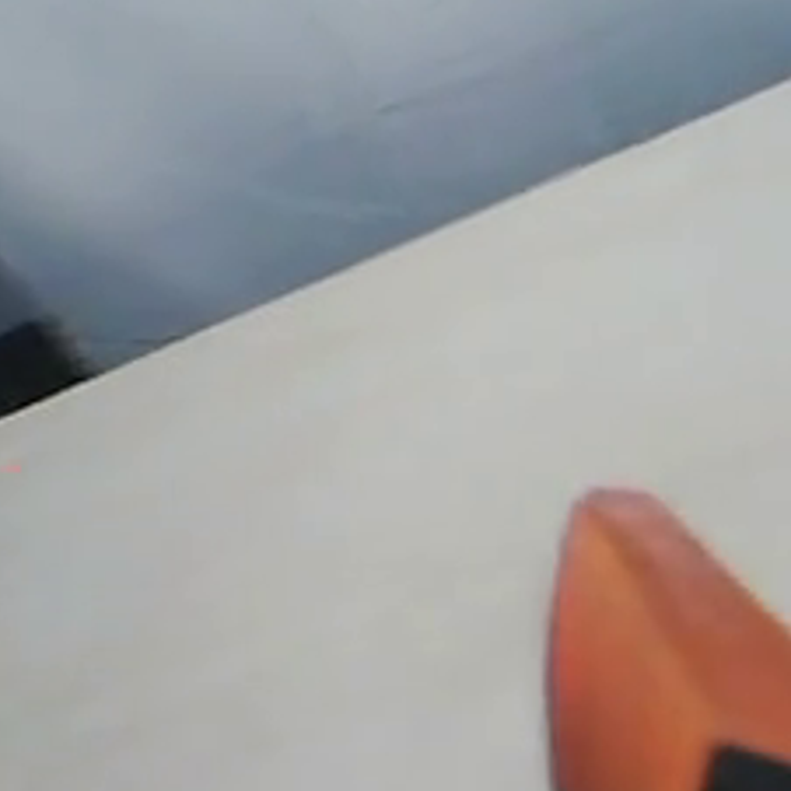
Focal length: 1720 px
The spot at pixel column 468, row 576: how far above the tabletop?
0.000m.
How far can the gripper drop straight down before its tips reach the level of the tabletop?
0.402m.
